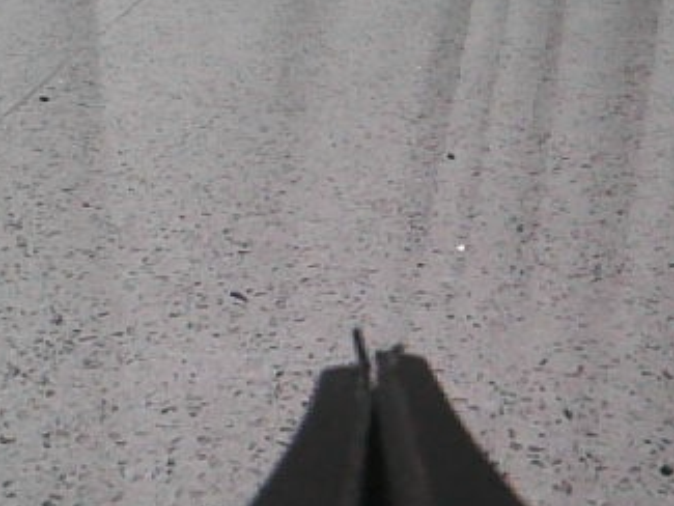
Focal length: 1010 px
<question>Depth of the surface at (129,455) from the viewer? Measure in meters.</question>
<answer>0.245 m.</answer>
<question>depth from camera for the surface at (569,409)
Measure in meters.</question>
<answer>0.258 m.</answer>
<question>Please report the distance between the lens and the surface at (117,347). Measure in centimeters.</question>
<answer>28.1 cm.</answer>
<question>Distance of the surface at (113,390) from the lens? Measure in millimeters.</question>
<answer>265 mm.</answer>
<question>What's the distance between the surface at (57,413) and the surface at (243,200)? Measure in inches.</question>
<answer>4.7 in.</answer>
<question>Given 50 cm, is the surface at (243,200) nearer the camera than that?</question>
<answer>Yes.</answer>
